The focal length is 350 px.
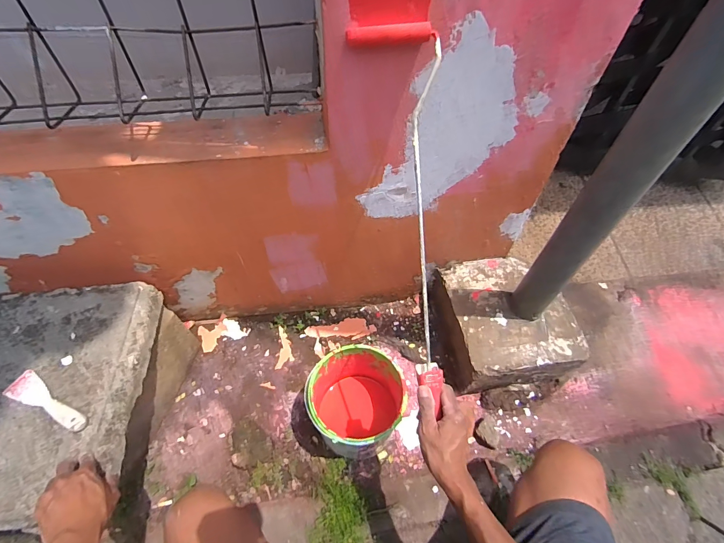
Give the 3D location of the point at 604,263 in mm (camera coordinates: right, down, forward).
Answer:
(725, -23, 1054)

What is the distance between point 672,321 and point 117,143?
1358 mm

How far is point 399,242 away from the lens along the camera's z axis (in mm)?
786

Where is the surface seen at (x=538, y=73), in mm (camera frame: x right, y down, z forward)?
(262, -294, 523)

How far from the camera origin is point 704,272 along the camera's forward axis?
3.470ft

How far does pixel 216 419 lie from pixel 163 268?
0.367m

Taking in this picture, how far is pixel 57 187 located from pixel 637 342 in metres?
1.315

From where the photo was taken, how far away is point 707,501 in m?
0.708

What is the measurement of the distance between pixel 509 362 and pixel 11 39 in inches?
40.12

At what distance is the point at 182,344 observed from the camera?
2.706ft

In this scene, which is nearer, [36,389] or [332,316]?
[36,389]

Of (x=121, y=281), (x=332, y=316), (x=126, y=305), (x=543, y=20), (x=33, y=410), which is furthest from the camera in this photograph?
(x=332, y=316)

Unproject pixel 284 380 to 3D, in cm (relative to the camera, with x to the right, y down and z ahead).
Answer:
(-19.0, 26.9, 86.4)

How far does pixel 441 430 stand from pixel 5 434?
67.0 centimetres

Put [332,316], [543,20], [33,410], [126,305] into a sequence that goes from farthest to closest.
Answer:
[332,316] → [126,305] → [33,410] → [543,20]

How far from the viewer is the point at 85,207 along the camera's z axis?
1.975 feet

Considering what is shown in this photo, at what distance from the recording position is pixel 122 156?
21.85 inches

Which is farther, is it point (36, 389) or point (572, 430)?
point (572, 430)

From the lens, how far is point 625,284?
103.5cm

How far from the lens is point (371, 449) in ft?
2.341

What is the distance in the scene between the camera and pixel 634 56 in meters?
0.926

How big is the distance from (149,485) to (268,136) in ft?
2.407

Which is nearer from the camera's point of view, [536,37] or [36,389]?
[536,37]
